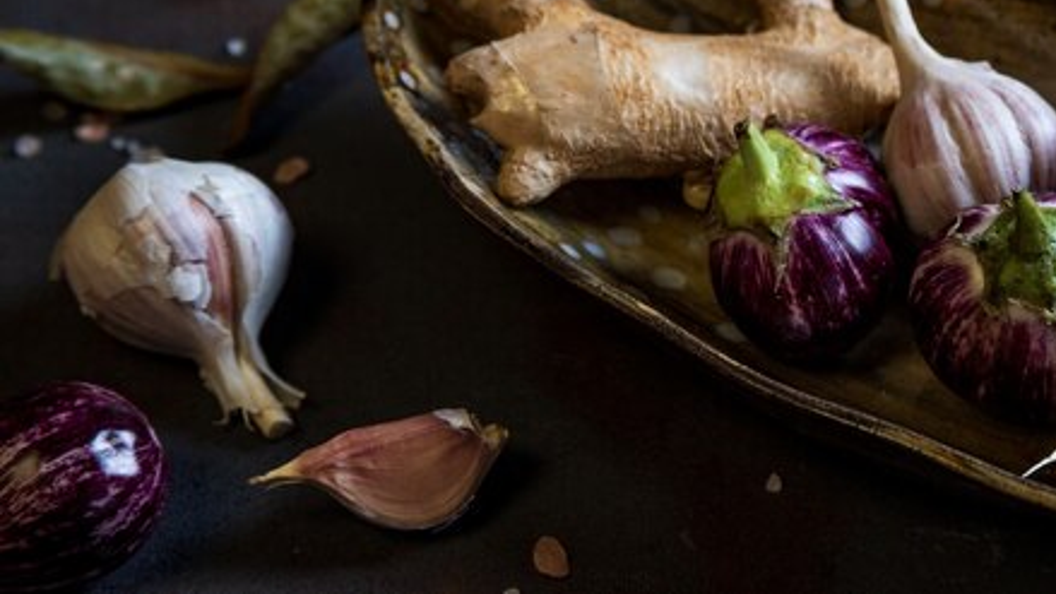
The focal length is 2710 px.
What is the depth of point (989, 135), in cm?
63.4
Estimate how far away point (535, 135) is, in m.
0.647
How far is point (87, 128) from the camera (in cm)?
73.9
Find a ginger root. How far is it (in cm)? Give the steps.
Pixel: (648, 75)
Opposite edges: (446, 80), (893, 56)
Apparent size = √((893 − 446)² + (80 − 56)²) = 448 px
Real size ≈ 11.0 cm
Distance = focal length × real size / apparent size = 2710 × 11.0 / 448 = 66.5 cm
